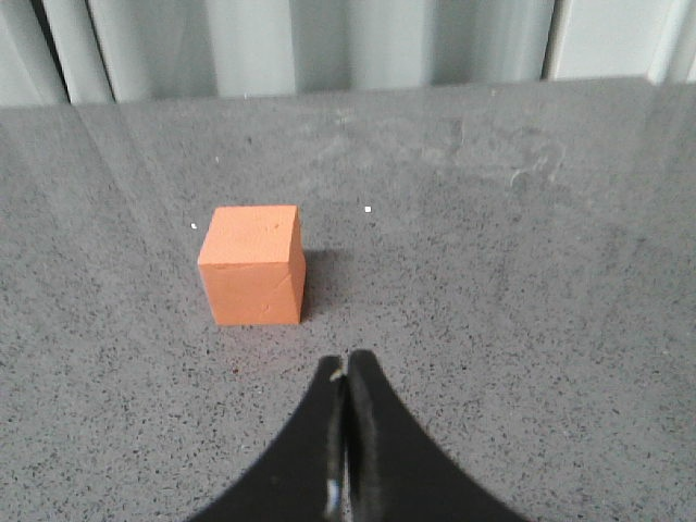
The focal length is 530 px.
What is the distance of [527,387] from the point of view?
0.333 m

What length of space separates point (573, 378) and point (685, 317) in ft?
0.332

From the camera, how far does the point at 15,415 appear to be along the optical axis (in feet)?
1.107

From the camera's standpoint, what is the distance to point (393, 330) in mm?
373

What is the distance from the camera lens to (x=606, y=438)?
0.306 metres

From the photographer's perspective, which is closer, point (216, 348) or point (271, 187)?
point (216, 348)

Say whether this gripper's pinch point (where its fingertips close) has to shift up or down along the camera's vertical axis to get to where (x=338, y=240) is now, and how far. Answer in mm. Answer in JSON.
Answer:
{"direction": "up", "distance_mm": 38}

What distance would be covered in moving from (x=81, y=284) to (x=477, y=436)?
1.039 feet

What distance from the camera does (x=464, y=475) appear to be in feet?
0.230

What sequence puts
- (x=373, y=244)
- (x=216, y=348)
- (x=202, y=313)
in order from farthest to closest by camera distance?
(x=373, y=244) → (x=202, y=313) → (x=216, y=348)

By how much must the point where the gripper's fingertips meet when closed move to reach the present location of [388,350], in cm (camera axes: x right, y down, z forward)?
(2.7, 3.7, 24.3)

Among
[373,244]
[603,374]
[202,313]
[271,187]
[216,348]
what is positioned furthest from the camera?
[271,187]

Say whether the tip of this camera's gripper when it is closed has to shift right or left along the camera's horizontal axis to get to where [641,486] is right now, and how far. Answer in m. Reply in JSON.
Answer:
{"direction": "right", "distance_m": 0.153}

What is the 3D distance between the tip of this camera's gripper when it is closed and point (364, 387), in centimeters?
2.3

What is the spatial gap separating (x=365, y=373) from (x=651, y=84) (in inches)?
26.35

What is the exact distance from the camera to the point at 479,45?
0.635 m

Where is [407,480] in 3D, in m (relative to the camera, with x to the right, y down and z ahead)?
(0.008, 0.029, 0.068)

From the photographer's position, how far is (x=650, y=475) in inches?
11.36

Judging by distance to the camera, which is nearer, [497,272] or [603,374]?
[603,374]

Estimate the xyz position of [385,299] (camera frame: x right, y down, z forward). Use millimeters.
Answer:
(30, 38, 395)

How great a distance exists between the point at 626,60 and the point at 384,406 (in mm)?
679

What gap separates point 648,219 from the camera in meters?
0.448

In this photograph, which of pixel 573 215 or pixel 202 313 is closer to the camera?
pixel 202 313

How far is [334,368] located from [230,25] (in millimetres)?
596

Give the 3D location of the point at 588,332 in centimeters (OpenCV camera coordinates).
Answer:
(16.4, 5.6, 36.2)

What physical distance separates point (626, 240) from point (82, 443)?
413 millimetres

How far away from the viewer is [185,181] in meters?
0.527
